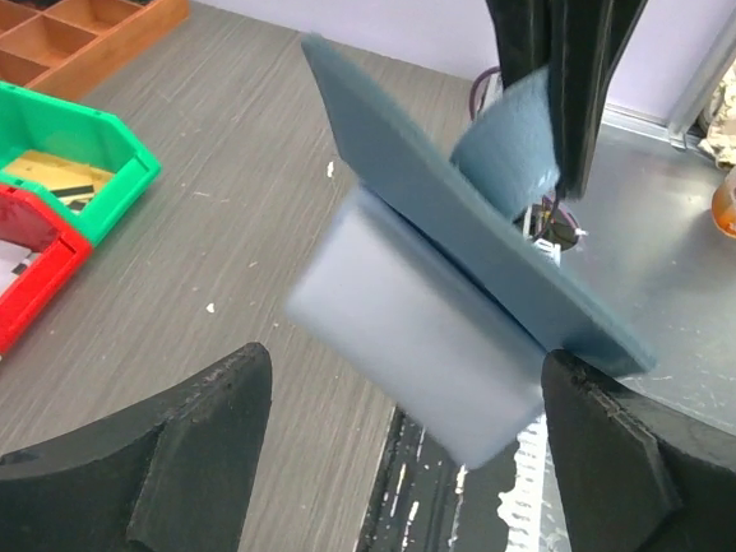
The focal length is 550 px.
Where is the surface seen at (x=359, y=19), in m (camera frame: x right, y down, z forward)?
(-0.012, -0.383, 0.833)

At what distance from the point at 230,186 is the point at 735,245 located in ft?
2.052

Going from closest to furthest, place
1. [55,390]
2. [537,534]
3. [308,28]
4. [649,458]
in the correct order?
[649,458] < [537,534] < [55,390] < [308,28]

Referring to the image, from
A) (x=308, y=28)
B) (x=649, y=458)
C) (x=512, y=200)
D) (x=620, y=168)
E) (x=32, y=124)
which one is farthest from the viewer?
(x=308, y=28)

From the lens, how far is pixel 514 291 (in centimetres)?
11.5

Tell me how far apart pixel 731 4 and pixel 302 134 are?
581mm

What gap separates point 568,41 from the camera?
0.322 feet

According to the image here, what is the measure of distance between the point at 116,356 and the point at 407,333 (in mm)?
420

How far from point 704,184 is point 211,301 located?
67.3 cm

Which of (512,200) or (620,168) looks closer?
(512,200)

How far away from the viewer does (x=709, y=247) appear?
2.158ft

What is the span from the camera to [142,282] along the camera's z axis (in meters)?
0.536

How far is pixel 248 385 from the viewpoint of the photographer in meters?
0.130

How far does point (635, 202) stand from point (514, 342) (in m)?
0.659

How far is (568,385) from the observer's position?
117mm

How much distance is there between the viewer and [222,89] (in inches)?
29.17

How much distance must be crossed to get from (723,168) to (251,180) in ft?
2.182

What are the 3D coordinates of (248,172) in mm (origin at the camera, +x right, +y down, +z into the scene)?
(-136, -118, 649)

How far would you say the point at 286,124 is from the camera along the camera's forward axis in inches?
28.14

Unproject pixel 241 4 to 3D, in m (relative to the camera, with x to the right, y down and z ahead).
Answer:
(-0.191, -0.415, 0.865)

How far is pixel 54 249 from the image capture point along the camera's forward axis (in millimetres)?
495

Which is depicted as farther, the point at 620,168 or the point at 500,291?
the point at 620,168

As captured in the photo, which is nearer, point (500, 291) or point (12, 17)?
point (500, 291)
